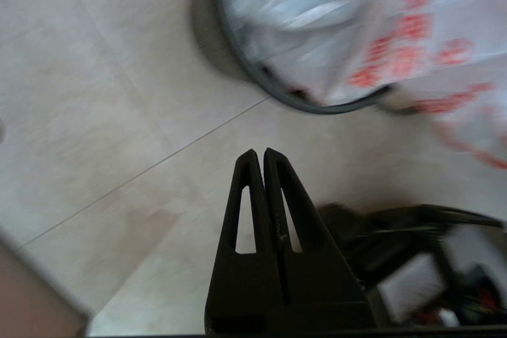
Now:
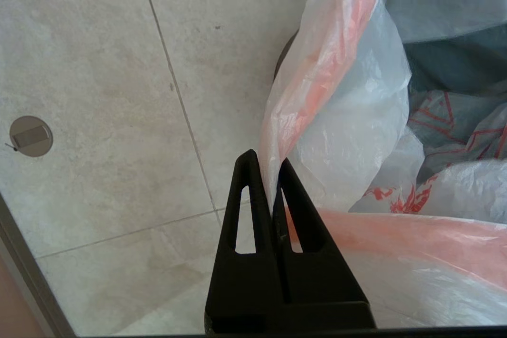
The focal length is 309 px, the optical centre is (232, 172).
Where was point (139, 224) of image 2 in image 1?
[110, 185]
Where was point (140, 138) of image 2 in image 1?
[87, 106]
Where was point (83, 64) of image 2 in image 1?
[12, 49]
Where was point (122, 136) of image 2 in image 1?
[70, 109]
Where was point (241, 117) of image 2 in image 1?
[173, 66]
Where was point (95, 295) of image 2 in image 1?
[88, 263]
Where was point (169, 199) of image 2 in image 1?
[131, 155]
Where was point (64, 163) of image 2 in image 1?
[22, 148]
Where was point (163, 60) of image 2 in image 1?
[88, 29]
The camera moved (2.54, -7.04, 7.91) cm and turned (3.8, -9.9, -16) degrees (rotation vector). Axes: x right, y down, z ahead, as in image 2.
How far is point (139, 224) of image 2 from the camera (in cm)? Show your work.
Same point in image 1: (110, 185)
Lens distortion: small
Without the rotation = (110, 185) rotated by (-3.8, 9.9, 16) degrees = (166, 179)
Disparity in y = 179 - 224 = -45 px
Pixels from centre = 179 - 172 = 7 px
Depth = (focal length * move down - pixels from centre * move ahead) / disparity = (309 * (-7.04) - 7 * 7.91) / (-45) = (-2175.36 - 55.37) / (-45) = -2230.73 / (-45) = 49.6 cm
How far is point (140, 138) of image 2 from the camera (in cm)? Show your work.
Same point in image 1: (87, 106)
Lens distortion: small
Without the rotation = (87, 106) rotated by (-3.8, 9.9, 16) degrees = (168, 103)
Disparity in y = 103 - 138 = -35 px
Pixels from centre = 103 - 172 = -69 px
Depth = (focal length * move down - pixels from centre * move ahead) / disparity = (309 * (-7.04) - (-69) * 7.91) / (-35) = (-2175.36 - (-545.79)) / (-35) = -1629.57 / (-35) = 46.6 cm
